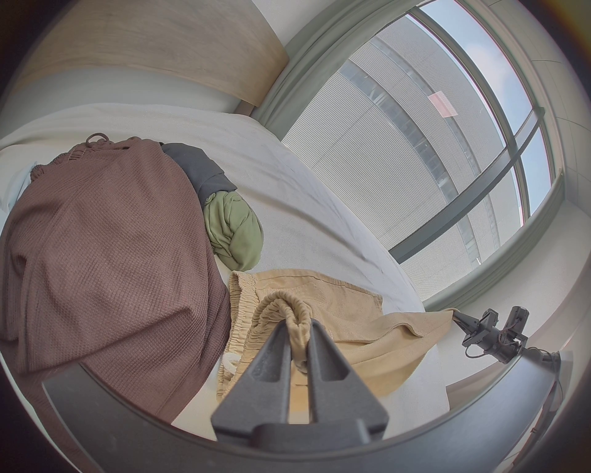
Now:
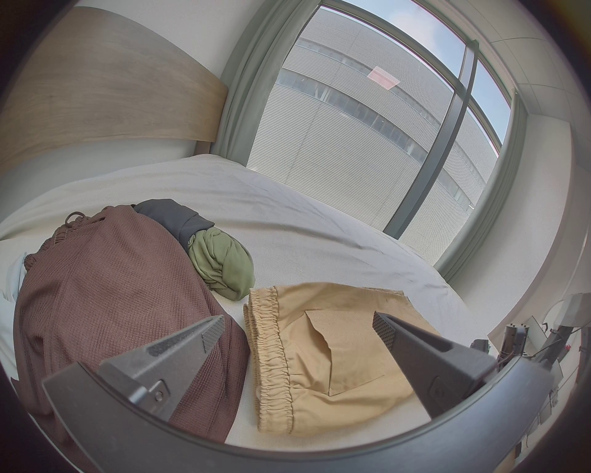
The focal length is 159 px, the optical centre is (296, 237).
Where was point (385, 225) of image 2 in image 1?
[393, 246]
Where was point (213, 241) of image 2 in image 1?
[231, 206]
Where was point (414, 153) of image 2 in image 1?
[444, 187]
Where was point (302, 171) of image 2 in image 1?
[333, 165]
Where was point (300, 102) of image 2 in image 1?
[356, 97]
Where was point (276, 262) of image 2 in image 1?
[284, 247]
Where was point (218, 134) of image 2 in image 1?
[264, 101]
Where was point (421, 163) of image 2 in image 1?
[448, 201]
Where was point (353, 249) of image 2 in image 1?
[357, 258]
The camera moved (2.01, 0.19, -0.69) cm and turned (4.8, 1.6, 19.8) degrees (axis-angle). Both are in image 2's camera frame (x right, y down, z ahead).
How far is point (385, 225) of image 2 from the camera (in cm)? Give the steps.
Same point in image 1: (393, 246)
Lens distortion: too large to triangulate
Depth by eye: about 136.6 cm
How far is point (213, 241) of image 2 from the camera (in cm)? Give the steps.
Same point in image 1: (231, 206)
Lens distortion: small
Corrected for the turn = (231, 206) rotated by (-4.8, -1.6, -19.8) degrees = (222, 244)
Disparity in x = 222 - 213 = 9 px, too small to triangulate
Depth by eye: about 22.7 cm
